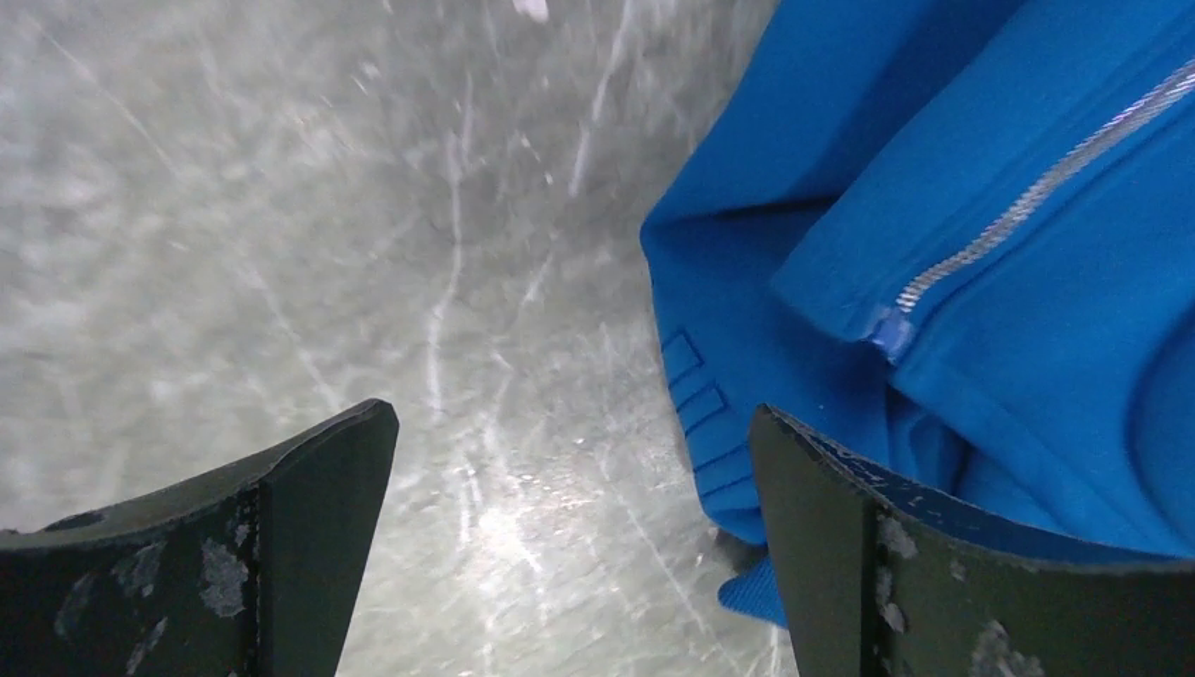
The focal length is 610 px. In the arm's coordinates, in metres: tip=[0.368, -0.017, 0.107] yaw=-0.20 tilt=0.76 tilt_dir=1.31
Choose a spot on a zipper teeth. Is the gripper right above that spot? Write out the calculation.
Zipper teeth: pixel (973, 253)
Spot straight below the gripper: (568, 354)
Offset right in the picture ~ 0.112 m
Offset up in the picture ~ 0.040 m
Picture right, in the arm's axes = (cos(yaw), sin(yaw)) = (cos(-0.20), sin(-0.20)) = (0.980, -0.199)
Picture up, in the arm's axes = (-sin(yaw), cos(yaw)) = (0.199, 0.980)
Move = offset right * picture right + offset up * picture up = 0.112 * (0.980, -0.199) + 0.040 * (0.199, 0.980) = (0.118, 0.017) m
Goal = tip + move = (0.368, -0.017) + (0.118, 0.017) = (0.486, 0.000) m
Length of the move = sqrt(0.118**2 + 0.017**2) = 0.119 m
Lined up (within 0.02 m)? 0.119 >= 0.02, so no
